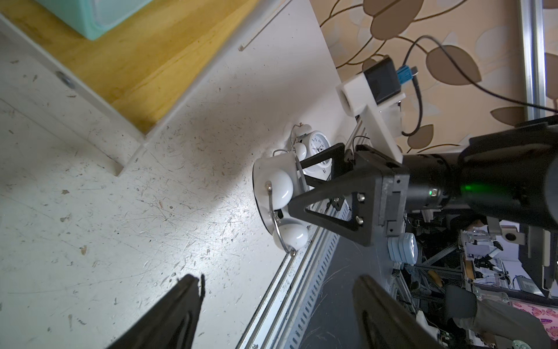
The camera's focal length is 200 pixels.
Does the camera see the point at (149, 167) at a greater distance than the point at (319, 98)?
no
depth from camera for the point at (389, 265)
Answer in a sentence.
Seen from the camera, the point at (389, 265) lies at a depth of 73.1 cm.
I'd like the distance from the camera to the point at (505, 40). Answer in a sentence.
Seen from the camera, the point at (505, 40) lies at a depth of 47.7 cm.
